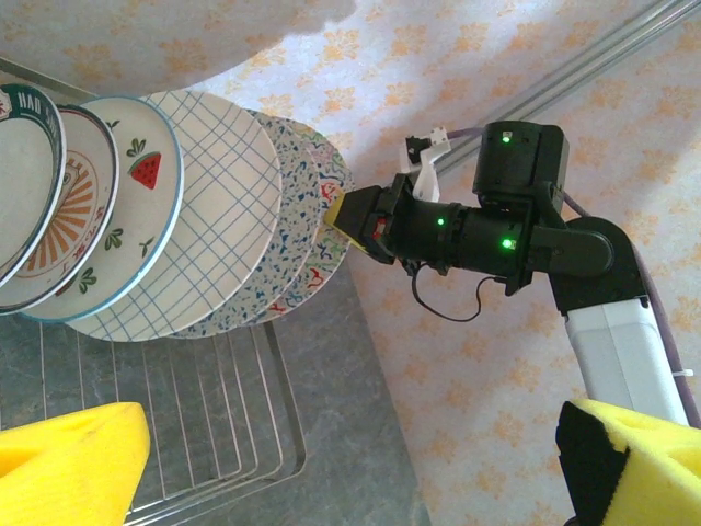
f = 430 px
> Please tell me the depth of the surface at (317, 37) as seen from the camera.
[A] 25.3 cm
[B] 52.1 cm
B
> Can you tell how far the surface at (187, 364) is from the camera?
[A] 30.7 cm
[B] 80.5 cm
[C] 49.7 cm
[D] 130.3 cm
C
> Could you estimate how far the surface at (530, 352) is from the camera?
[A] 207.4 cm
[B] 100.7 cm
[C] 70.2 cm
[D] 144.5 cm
C
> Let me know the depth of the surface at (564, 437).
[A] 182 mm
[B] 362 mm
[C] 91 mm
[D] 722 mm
C
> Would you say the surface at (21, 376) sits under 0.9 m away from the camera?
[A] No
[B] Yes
B
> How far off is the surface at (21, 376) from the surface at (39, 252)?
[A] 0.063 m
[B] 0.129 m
B
